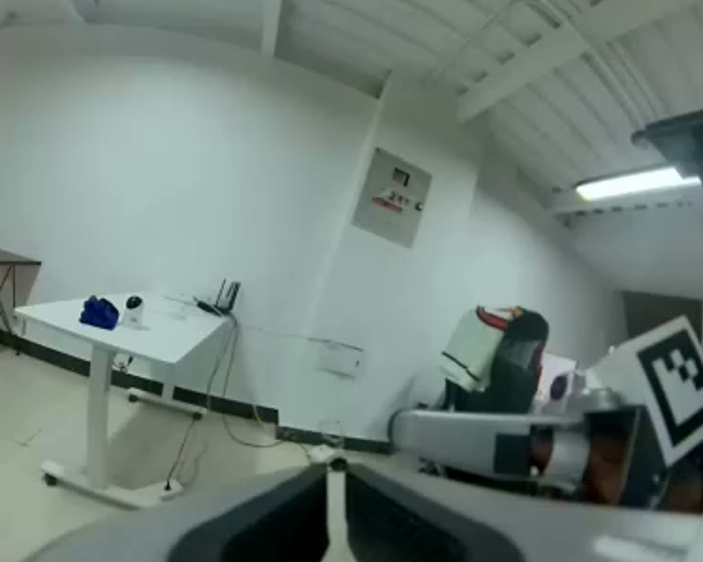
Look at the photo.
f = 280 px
1. How far is it from the cloth @ (100, 311) over to pixel (365, 348)? Give it in m. Digits only.
1.46
2. Tell me if pixel (222, 138) is beyond 3 m from the camera.
No.
3. How far is the cloth @ (100, 311) from where the picture was taken? Give it in m. Digits only.
0.68
4. What distance is pixel (181, 478) from the camera at? Give it in m. Digits only.
0.95
5. Measure the straight-line distance from pixel (365, 273) to pixel (446, 288). Give it in m. Digits only.
0.62
